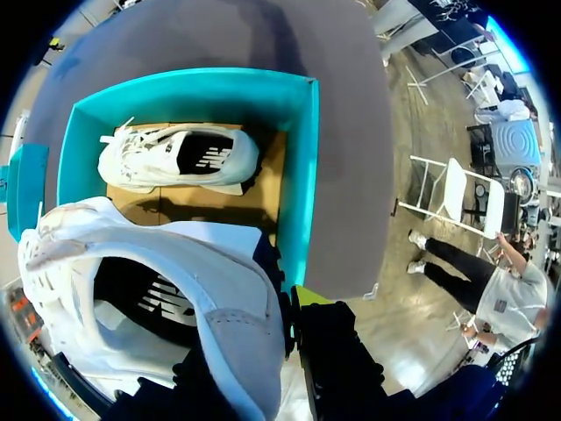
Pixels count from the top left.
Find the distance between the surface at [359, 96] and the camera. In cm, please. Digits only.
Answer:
30.9
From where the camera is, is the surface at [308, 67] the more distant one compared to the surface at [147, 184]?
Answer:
yes
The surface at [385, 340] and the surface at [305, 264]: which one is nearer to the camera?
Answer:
surface at [305, 264]
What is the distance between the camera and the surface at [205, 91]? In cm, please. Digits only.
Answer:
17.8
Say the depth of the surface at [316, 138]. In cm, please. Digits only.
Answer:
16.5
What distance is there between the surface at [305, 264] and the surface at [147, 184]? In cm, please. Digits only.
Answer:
22.6
